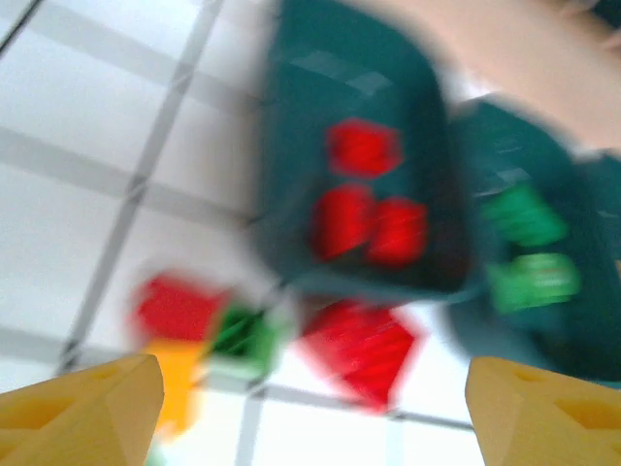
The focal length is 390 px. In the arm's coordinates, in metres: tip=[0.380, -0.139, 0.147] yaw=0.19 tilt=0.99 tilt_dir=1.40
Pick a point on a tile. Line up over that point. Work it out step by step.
Tile: pixel (54, 223)
Where the gripper would land: (197, 395)
Gap right in the picture ~ -0.084 m
Gap up in the picture ~ 0.085 m
Picture right, in the arm's axes = (cos(yaw), sin(yaw)) = (cos(0.19), sin(0.19)) = (0.982, 0.189)
Picture up, in the arm's axes = (-sin(yaw), cos(yaw)) = (-0.189, 0.982)
Move = gap right * picture right + gap up * picture up = -0.084 * (0.982, 0.189) + 0.085 * (-0.189, 0.982) = (-0.099, 0.068) m
Target = tip + move = (0.380, -0.139) + (-0.099, 0.068) = (0.281, -0.071) m
Length of the move = sqrt((-0.099)**2 + 0.068**2) = 0.120 m
Lined up before moving (within 0.02 m)? 0.120 >= 0.02, so no
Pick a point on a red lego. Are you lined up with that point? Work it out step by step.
Red lego: pixel (400, 222)
Where the gripper would land: (197, 395)
Gap right in the picture ~ 0.136 m
Gap up in the picture ~ 0.124 m
Picture right, in the arm's axes = (cos(yaw), sin(yaw)) = (cos(0.19), sin(0.19)) = (0.982, 0.189)
Picture up, in the arm's axes = (-sin(yaw), cos(yaw)) = (-0.189, 0.982)
Move = gap right * picture right + gap up * picture up = 0.136 * (0.982, 0.189) + 0.124 * (-0.189, 0.982) = (0.110, 0.147) m
Target = tip + move = (0.380, -0.139) + (0.110, 0.147) = (0.490, 0.008) m
Length of the move = sqrt(0.110**2 + 0.147**2) = 0.184 m
Lined up (within 0.02 m)? 0.184 >= 0.02, so no
